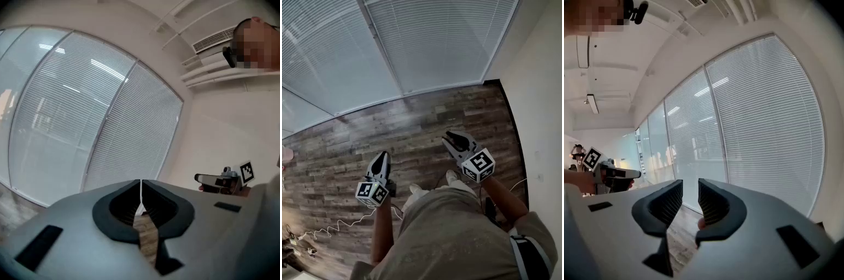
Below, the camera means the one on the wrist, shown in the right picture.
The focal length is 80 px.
the spot at (666,70) z-depth:
1.48 m.
nearer of the spot at (731,86) and the spot at (674,83):
The spot at (731,86).
distance from the narrow slit at pixel (691,188) to the spot at (674,83):
2.06 m.
front-most of the narrow slit at pixel (691,188), the spot at (623,153):
The narrow slit at pixel (691,188).
the spot at (612,146) distance to camera:
2.36 m.
front-most of the spot at (615,111), the spot at (686,62):
The spot at (686,62).
3D dist the spot at (612,146) to the spot at (666,70):
3.90 m.
